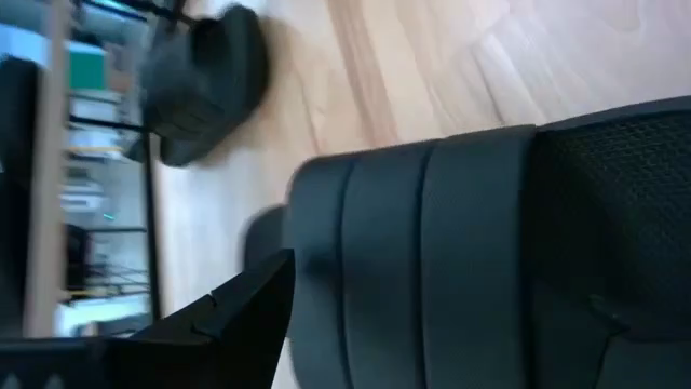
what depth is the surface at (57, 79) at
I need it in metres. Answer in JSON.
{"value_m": 0.244}

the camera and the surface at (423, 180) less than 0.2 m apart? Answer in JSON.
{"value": true}

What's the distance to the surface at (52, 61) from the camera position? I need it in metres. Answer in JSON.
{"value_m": 0.249}

